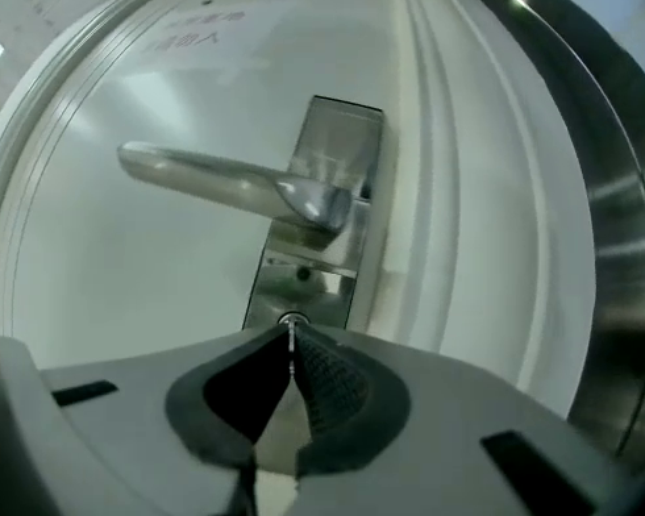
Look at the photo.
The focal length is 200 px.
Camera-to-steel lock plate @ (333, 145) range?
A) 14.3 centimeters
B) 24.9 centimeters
A
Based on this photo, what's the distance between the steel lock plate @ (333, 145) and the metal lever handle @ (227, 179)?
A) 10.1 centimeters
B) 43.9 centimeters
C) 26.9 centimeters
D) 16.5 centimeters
A
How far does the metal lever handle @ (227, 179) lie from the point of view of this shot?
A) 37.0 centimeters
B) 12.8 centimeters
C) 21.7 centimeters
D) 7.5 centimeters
D
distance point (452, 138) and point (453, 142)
0.4 centimeters
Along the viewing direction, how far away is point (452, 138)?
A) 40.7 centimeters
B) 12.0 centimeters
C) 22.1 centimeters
B
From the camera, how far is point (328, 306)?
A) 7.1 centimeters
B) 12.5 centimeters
B
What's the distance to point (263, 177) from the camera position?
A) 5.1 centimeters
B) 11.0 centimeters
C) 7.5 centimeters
C
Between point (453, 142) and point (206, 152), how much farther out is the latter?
2.2 centimeters
